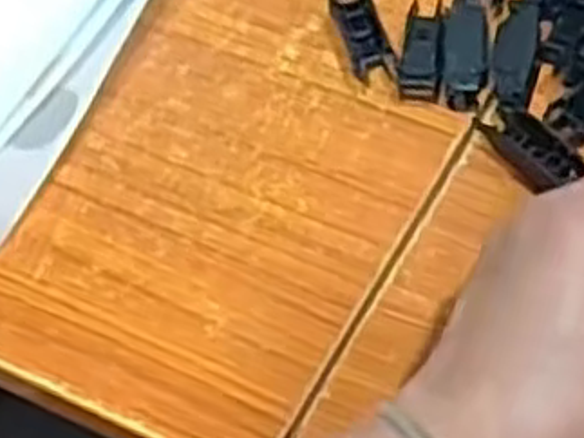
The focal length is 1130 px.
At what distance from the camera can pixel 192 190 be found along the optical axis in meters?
0.457

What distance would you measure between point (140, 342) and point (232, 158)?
0.086 metres

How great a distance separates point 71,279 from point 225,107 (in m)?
0.094

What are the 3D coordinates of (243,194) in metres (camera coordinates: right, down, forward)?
(-0.018, -0.009, 0.452)

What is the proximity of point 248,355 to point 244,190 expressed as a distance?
72mm

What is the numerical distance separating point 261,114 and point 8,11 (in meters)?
0.133

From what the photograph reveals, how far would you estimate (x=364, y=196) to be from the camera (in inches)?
17.46

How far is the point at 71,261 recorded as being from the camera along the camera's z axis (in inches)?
17.61

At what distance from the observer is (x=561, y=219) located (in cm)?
31.1

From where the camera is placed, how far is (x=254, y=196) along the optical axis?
45.1cm

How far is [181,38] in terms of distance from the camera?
1.636 feet

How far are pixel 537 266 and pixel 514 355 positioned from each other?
0.087 ft

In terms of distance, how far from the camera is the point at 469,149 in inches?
17.49

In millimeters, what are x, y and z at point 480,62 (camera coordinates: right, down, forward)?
(76, -63, 452)

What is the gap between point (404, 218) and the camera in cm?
43.4

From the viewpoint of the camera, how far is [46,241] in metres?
0.453

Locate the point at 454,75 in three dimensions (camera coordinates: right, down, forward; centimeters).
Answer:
(6.5, -5.7, 44.9)
